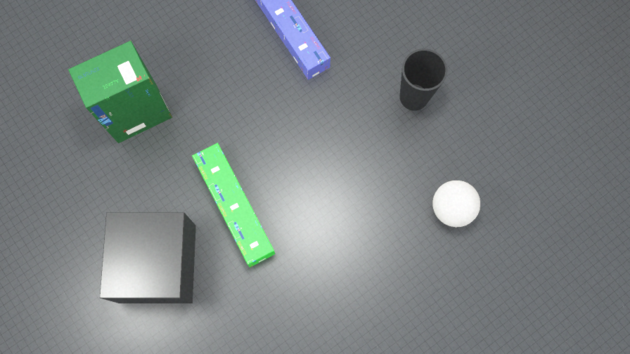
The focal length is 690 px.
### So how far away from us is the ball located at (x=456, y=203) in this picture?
99.0cm

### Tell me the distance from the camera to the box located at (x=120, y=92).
93.5cm

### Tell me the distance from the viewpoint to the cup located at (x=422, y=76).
107.5cm

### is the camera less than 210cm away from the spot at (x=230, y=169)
yes

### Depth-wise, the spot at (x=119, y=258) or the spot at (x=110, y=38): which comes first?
the spot at (x=119, y=258)

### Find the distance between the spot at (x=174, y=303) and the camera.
102.0cm

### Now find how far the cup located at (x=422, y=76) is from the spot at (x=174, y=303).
51.3cm

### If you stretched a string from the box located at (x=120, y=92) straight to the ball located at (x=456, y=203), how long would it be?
49.4cm

